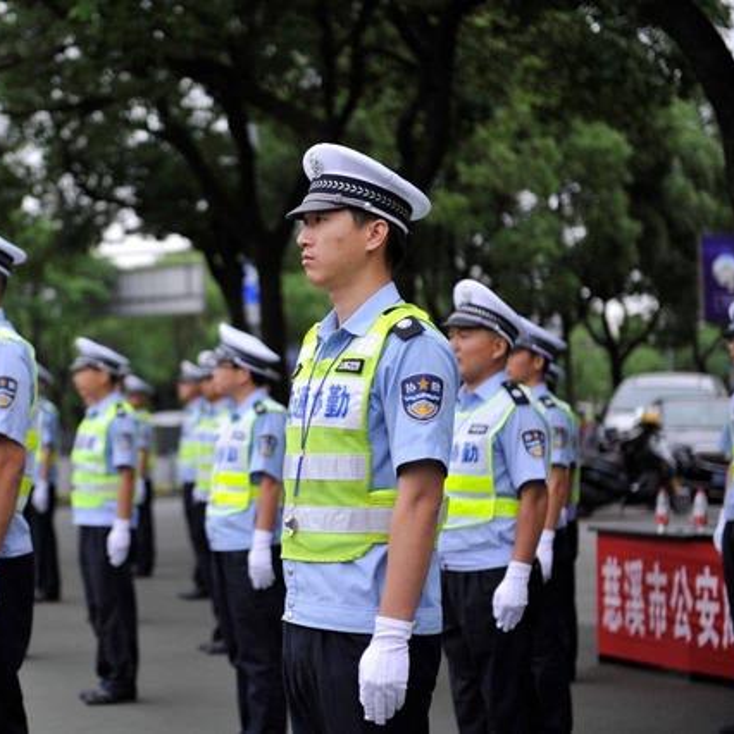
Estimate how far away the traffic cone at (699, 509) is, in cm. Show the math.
Endpoints: (699, 488), (699, 530)
Actual size: about 26.4 cm
Size in pixels = 530 - 488 = 42 px
Focal length: about 1660 px
Distance from the camera = focal length * actual size / size in pixels = 1660 * 26.4 / 42 = 1043.4 cm
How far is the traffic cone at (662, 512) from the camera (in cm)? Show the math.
Endpoints: (662, 487), (662, 532)
Actual size: about 29.3 cm
Size in pixels = 532 - 487 = 45 px
Distance from the camera = focal length * actual size / size in pixels = 1660 * 29.3 / 45 = 1080.8 cm
